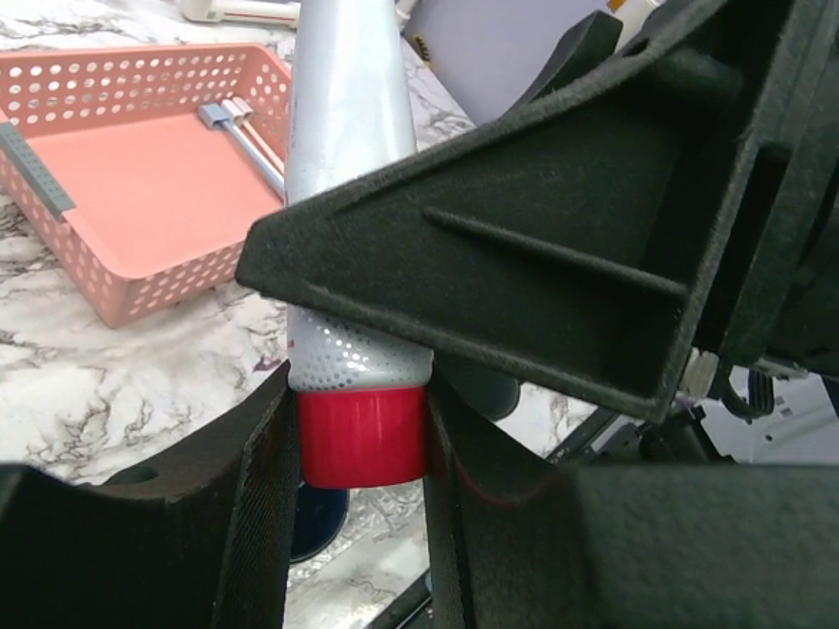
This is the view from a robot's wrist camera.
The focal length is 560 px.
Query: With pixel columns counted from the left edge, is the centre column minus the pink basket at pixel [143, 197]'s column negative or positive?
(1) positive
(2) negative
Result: (1) positive
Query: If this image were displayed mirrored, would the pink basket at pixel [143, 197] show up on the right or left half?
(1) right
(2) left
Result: (1) right
